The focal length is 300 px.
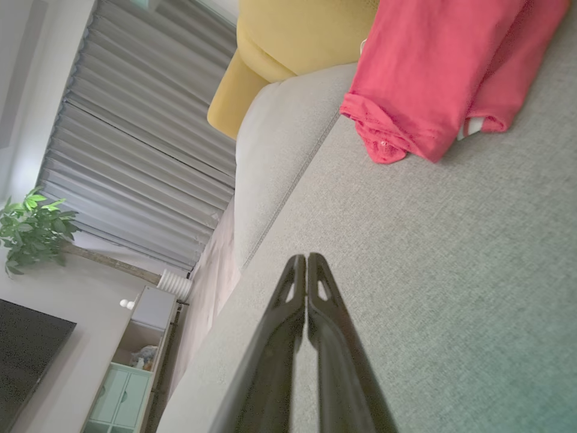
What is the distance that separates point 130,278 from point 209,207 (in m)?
1.241

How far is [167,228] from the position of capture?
392.5 cm

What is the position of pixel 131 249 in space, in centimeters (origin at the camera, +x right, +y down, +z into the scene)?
(-205.5, 43.5, 395.8)

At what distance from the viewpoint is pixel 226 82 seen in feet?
8.656

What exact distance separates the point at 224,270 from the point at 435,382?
2.367 meters

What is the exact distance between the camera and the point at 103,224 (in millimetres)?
3787

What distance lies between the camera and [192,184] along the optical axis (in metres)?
3.776

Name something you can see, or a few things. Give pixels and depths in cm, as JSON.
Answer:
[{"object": "green potted plant", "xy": [32, 228], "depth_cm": 283.1}, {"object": "garment", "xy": [440, 66], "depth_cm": 18.3}]

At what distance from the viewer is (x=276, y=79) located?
1.883 metres

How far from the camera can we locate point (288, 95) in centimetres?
101.1

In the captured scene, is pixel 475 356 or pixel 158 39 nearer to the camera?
pixel 475 356

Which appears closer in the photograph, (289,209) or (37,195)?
(289,209)

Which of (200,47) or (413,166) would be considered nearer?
(413,166)

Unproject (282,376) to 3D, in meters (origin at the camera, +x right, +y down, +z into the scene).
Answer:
(-0.001, 0.035, 0.062)

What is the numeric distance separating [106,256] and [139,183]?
933 millimetres

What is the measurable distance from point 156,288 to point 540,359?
3379 millimetres

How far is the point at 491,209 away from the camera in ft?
0.473

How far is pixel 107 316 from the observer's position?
285.8cm
